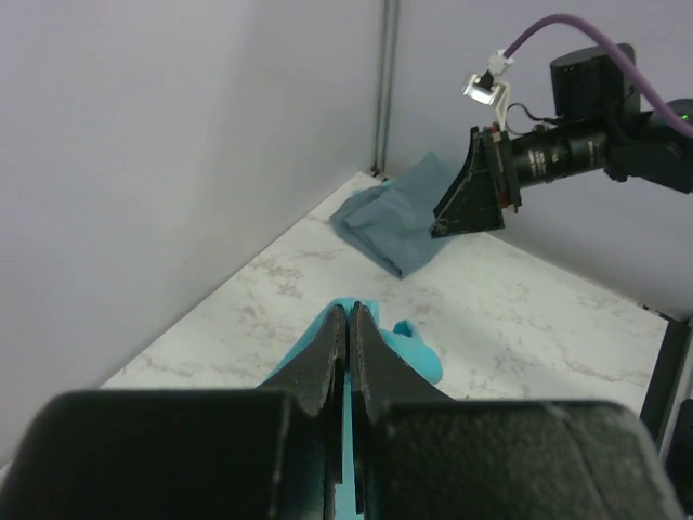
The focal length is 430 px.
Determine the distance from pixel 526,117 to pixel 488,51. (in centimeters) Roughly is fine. 14 centimeters
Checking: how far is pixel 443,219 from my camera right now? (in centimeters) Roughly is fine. 46 centimeters
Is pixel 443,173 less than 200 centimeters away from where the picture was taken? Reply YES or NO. YES
